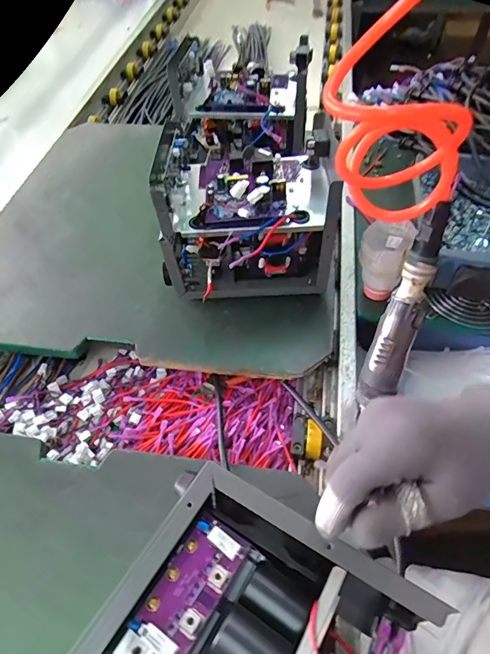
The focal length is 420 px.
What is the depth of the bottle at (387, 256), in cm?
55.8
